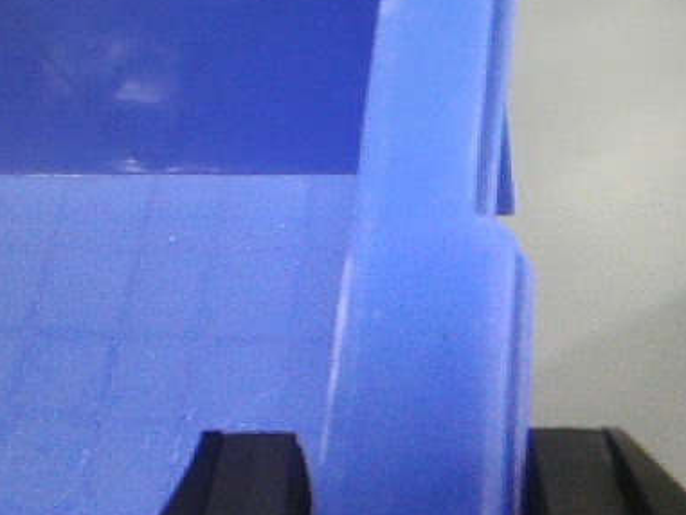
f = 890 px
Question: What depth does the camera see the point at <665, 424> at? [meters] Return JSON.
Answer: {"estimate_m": 1.036}

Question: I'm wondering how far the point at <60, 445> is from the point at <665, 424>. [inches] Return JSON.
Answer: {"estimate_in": 34.9}

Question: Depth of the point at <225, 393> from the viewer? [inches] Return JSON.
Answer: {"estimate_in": 11.4}

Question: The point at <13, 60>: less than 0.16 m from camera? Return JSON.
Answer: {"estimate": false}

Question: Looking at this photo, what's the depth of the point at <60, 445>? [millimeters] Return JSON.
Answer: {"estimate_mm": 295}

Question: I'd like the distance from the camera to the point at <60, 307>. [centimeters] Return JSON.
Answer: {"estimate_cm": 31.9}

